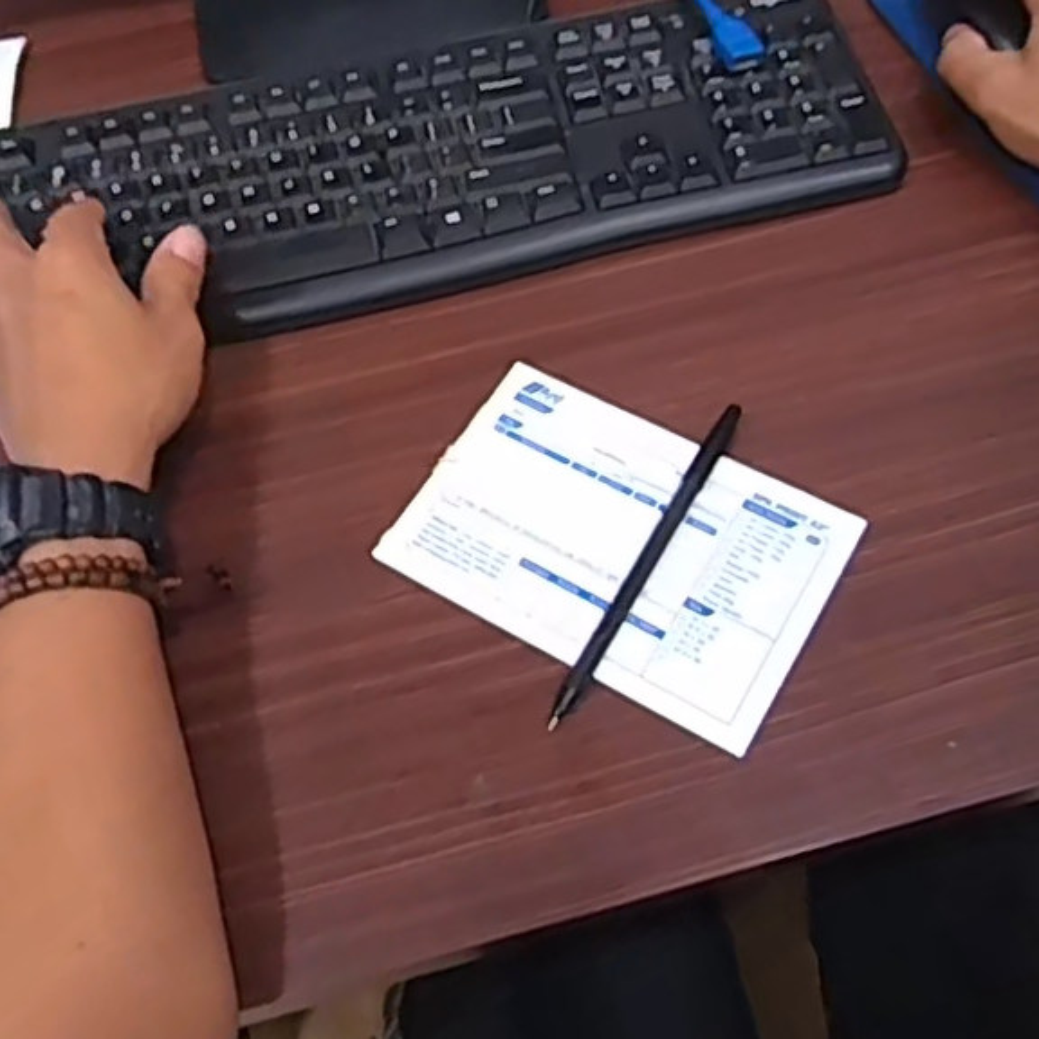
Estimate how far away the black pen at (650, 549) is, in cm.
40.0
